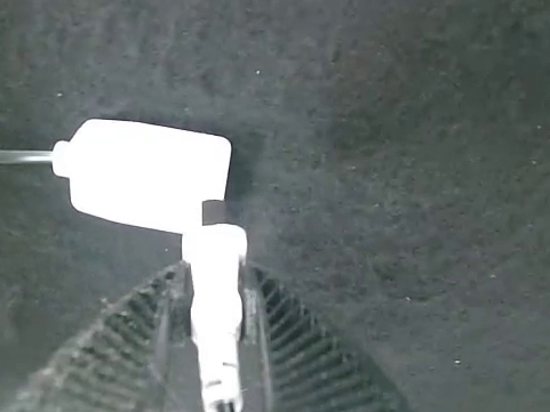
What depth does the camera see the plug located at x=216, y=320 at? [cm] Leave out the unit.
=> 11.5
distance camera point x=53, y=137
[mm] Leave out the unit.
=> 170
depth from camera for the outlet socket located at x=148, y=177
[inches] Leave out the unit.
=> 6.3
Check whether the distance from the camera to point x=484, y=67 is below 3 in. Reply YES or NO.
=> NO
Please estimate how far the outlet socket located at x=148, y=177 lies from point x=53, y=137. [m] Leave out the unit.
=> 0.038
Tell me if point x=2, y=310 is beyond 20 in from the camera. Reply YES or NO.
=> NO
